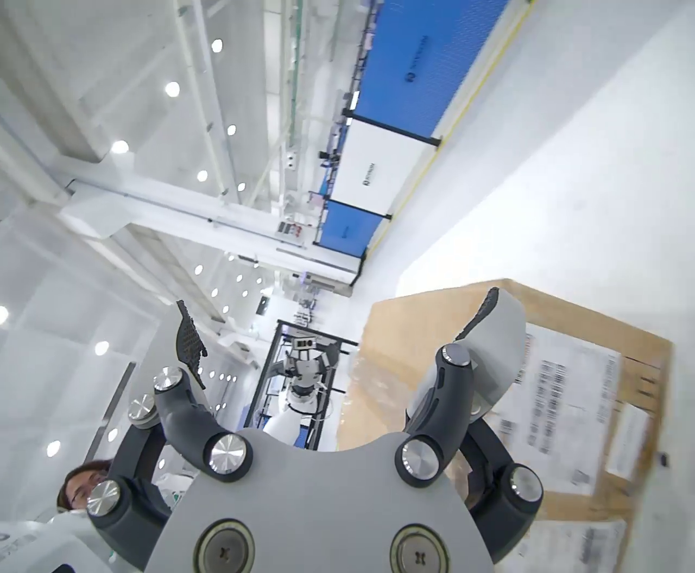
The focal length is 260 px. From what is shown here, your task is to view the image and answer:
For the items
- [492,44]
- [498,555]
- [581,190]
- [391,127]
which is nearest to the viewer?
[498,555]

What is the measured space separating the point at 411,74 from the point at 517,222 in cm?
282.7

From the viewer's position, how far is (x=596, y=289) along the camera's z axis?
0.800ft

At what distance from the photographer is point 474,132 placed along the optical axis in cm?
210.5

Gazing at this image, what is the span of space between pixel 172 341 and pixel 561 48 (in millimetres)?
2190

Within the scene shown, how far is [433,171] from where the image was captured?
2916mm

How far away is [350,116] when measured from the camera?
2.957m

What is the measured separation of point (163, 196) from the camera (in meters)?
3.775

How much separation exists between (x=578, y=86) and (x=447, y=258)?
4.478 ft

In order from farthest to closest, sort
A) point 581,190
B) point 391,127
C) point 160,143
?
1. point 160,143
2. point 391,127
3. point 581,190

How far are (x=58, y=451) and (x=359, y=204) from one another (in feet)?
17.829

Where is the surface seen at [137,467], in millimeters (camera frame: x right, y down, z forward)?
(-50, 48, 65)

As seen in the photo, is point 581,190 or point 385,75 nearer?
point 581,190

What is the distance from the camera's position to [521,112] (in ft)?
4.935

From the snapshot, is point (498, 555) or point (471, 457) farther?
point (471, 457)

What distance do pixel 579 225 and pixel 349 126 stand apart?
3.323 m

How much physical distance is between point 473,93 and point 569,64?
4.351ft

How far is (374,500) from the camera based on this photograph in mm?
50

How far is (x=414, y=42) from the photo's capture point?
2.166 metres

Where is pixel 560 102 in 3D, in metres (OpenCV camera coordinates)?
(1.168, -0.918, 1.186)

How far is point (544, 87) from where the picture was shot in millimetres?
1328

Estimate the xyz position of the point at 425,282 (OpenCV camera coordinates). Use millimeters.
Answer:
(240, 5, 675)

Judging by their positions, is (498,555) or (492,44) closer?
(498,555)
